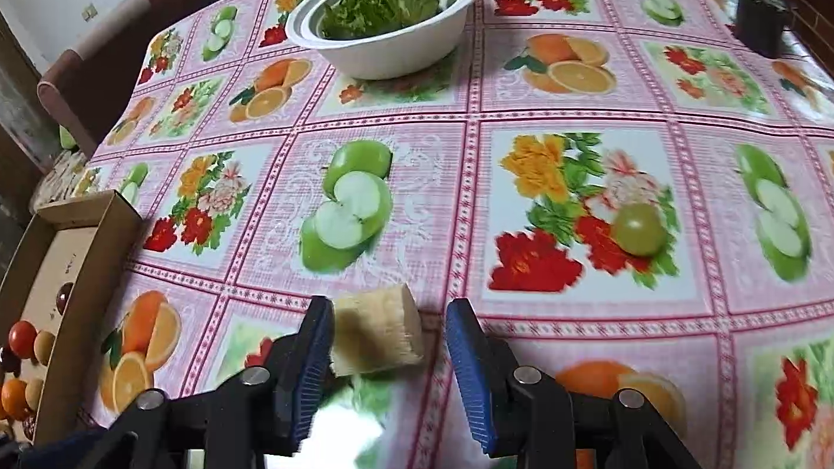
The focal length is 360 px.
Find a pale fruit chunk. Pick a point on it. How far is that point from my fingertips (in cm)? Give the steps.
Where the fingertips would meet: pixel (388, 313), depth ≈ 12.9 cm
Pale fruit chunk: pixel (377, 333), depth ≈ 12.0 cm
Ahead = object depth - fingertip depth = 12.0 - 12.9 = -0.9 cm
Right of the fingertips ≈ -0.4 cm
Down from the fingertips ≈ 0.5 cm
Distance = √(ahead² + right² + down²) = √((-0.9)² + (-0.4)² + 0.5²) = 1.1 cm
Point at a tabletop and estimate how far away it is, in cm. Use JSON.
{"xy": [552, 139], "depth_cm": 17.8}
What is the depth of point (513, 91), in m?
0.207
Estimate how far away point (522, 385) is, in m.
0.073
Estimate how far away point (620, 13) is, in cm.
23.3
